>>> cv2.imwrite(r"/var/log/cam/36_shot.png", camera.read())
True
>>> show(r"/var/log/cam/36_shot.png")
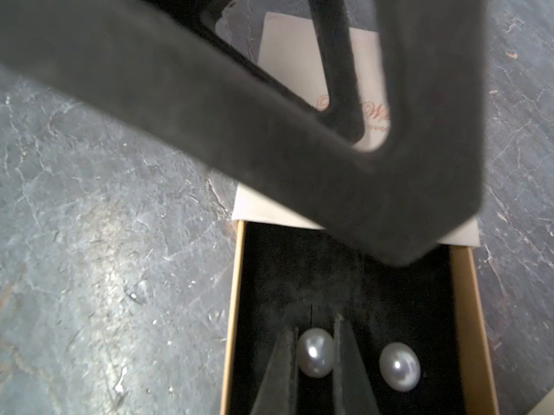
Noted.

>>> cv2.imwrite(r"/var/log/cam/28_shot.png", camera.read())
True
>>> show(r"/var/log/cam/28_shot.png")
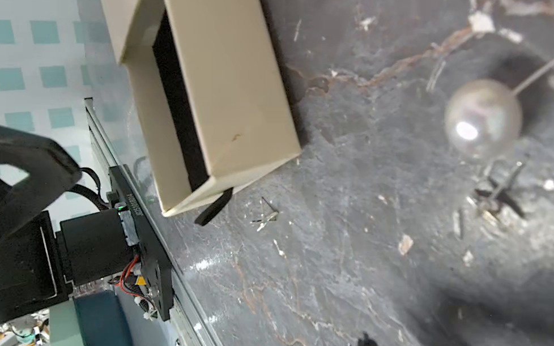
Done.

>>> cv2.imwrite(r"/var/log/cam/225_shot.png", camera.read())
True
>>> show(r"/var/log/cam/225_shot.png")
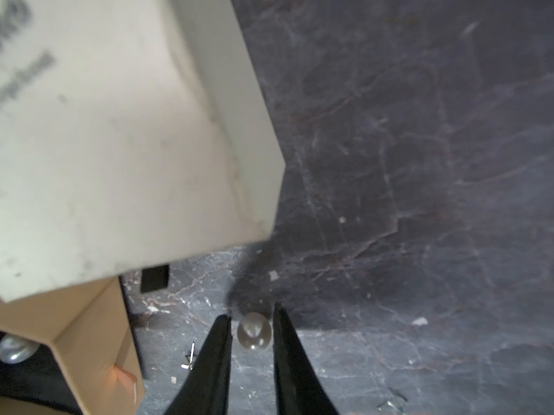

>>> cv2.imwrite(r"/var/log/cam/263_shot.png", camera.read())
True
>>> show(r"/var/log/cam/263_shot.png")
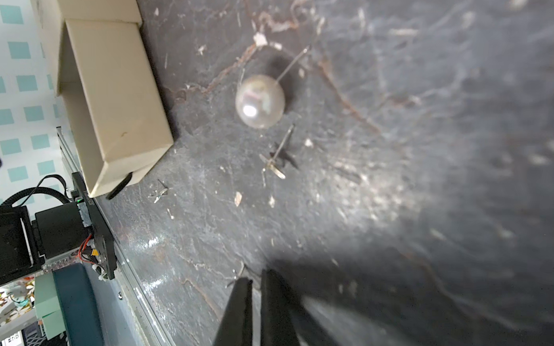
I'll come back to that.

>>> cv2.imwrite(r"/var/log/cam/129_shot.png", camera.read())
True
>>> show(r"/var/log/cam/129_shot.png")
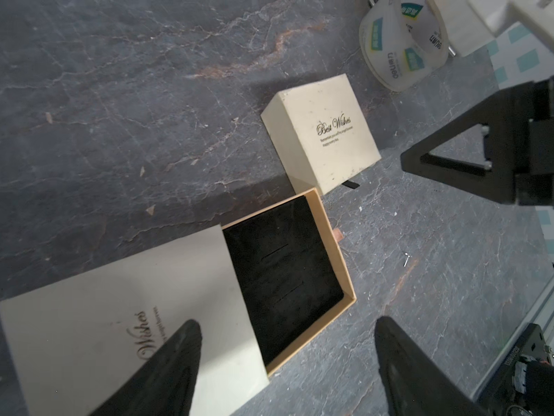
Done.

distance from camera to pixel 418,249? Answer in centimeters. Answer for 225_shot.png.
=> Pixel 418,249 has a depth from the camera of 7.7cm.
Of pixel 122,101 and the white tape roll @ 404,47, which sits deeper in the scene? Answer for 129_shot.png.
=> Of pixel 122,101 and the white tape roll @ 404,47, the one sitting further away is the white tape roll @ 404,47.
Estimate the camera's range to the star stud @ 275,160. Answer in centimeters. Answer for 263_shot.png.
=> The z-distance from the camera to the star stud @ 275,160 is 8.2cm.
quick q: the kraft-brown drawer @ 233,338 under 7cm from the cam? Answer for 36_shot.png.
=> Nope.
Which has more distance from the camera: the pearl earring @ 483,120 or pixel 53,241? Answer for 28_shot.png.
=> Of pixel 53,241 and the pearl earring @ 483,120, the camera is farther from pixel 53,241.
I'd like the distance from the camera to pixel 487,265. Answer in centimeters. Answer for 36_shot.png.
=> The depth of pixel 487,265 is 13.3cm.
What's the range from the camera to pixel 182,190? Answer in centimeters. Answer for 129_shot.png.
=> Pixel 182,190 lies at roughly 16.5cm from the camera.
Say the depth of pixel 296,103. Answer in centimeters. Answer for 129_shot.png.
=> Pixel 296,103 lies at roughly 17.3cm from the camera.
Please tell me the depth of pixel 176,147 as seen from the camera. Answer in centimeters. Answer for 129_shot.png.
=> The range from the camera to pixel 176,147 is 16.7cm.
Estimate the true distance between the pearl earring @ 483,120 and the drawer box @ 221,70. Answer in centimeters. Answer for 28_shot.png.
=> As the crow flies, the pearl earring @ 483,120 to the drawer box @ 221,70 is 8.3cm.
